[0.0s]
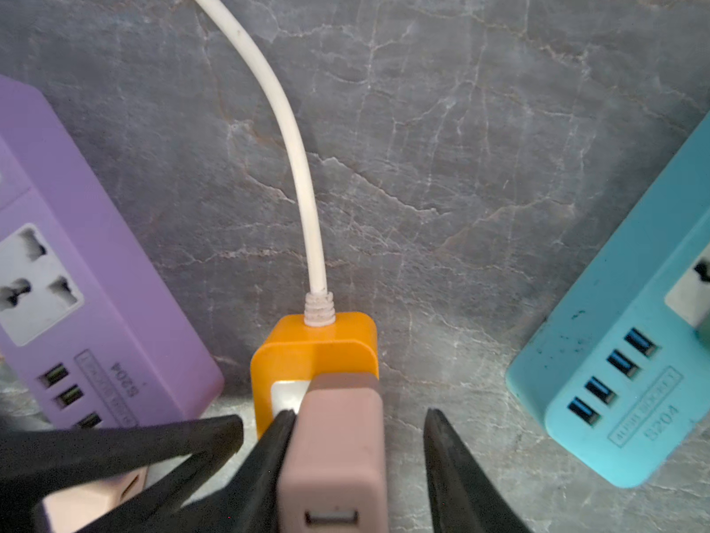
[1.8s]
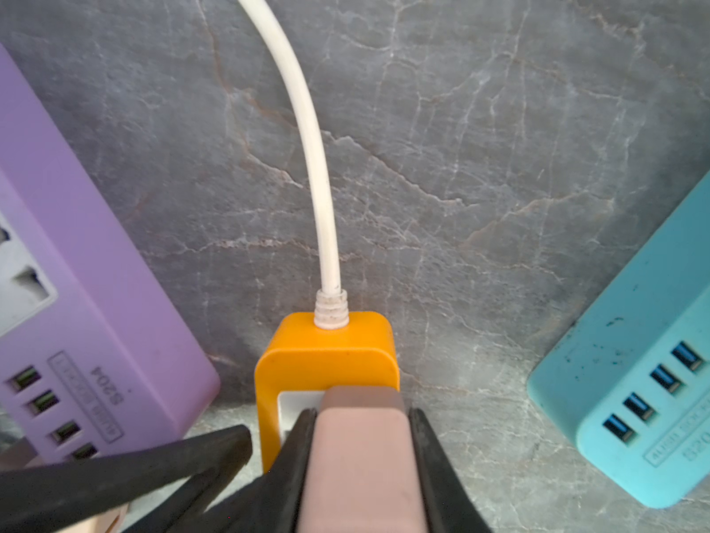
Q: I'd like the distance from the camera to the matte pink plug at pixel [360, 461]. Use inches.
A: 2.7
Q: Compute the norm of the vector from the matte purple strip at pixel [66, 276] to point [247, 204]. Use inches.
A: 2.4
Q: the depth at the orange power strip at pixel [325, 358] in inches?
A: 3.9
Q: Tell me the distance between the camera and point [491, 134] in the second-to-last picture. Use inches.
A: 5.1
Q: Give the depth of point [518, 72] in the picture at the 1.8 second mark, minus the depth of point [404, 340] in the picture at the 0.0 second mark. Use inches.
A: -1.3
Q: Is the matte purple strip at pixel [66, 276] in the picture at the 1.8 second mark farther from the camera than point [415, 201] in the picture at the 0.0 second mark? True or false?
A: false
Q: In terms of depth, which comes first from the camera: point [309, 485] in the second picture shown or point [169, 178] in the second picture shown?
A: point [309, 485] in the second picture shown
